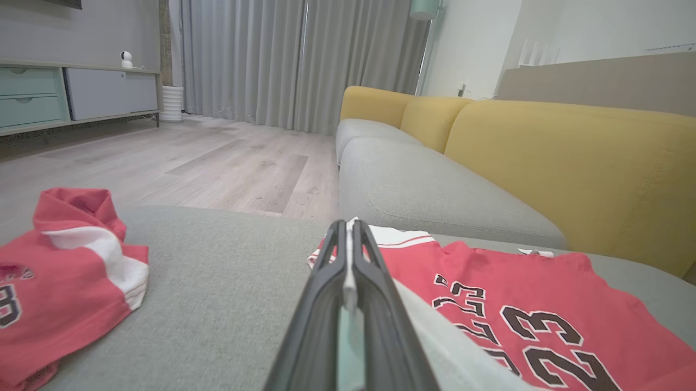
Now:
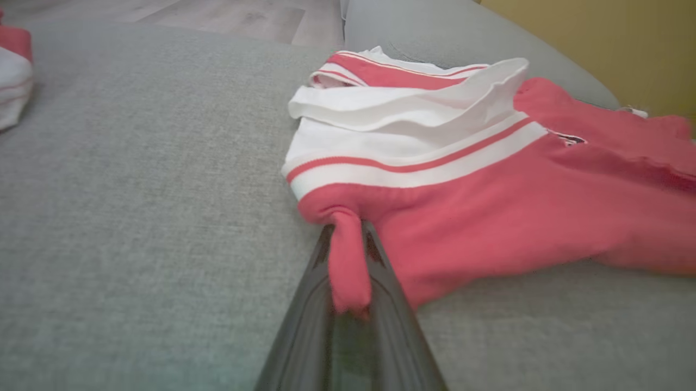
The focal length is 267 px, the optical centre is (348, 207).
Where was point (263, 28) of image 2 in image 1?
[274, 173]
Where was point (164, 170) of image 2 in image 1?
[225, 336]
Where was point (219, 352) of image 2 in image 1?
out of view
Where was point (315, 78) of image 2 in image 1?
[311, 259]
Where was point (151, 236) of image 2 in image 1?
[221, 378]
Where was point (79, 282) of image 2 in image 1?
out of view
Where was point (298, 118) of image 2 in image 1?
[298, 292]
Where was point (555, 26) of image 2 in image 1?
[501, 171]
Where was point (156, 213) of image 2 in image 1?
[222, 363]
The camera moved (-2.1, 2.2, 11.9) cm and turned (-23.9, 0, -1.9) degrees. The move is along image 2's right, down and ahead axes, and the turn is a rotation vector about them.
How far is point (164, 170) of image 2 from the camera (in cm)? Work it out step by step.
Match in image 1: (225, 336)
Lens distortion: small
Without the rotation = (225, 336) rotated by (23.9, 0, 1.9) degrees = (235, 212)
Shift in x = 235 - 164 = 71 px
Pixels from centre = 235 - 348 = -113 px
Depth = (focal length * move right - pixels from centre * move ahead) / shift = (267 * (-2.1) - (-113) * 11.9) / 71 = (-560.7 - (-1344.7)) / 71 = 784 / 71 = 11.0 cm
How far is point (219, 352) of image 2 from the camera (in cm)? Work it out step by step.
Match in image 1: out of view, so can't triangulate
Estimated depth: about 7.5 cm
